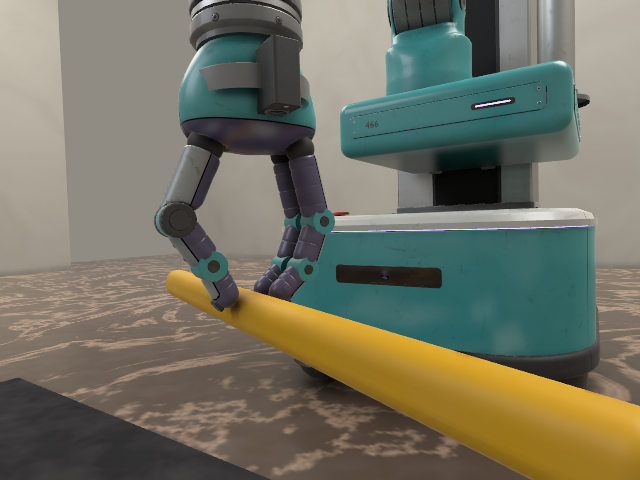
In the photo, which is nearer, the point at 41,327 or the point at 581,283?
the point at 581,283

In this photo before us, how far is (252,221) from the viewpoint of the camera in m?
3.051

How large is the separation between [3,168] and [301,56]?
1.873 meters

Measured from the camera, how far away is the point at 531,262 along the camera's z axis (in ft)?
1.430

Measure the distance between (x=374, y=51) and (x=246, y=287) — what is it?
1.669 m

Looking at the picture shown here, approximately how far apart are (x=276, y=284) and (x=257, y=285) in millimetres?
20

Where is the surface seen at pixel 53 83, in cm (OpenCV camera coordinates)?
(-160.6, -94.3, 250.6)

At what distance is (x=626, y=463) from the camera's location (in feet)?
0.242

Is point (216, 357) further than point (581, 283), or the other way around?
point (216, 357)

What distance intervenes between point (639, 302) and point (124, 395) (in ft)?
4.124

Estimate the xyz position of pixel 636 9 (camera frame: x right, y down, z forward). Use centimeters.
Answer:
(136.1, -99.1, 178.7)

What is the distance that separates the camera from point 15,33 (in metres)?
2.342

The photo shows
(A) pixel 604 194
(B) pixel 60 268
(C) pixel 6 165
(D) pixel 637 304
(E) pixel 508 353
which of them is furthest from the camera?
(B) pixel 60 268

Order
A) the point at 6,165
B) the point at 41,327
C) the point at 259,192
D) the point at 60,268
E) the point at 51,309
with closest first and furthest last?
the point at 41,327 < the point at 51,309 < the point at 6,165 < the point at 60,268 < the point at 259,192

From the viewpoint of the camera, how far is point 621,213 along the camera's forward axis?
6.064ft

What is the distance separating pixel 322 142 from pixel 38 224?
176.8 centimetres

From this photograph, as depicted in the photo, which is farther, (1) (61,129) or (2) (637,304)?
(1) (61,129)

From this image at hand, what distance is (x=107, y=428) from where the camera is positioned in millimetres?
464

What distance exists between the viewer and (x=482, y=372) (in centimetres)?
10.3

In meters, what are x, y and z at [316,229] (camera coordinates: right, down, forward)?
(-0.002, -0.006, 0.231)

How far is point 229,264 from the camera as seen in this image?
8.662 feet

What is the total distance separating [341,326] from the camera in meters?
0.151

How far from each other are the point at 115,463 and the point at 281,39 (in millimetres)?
406
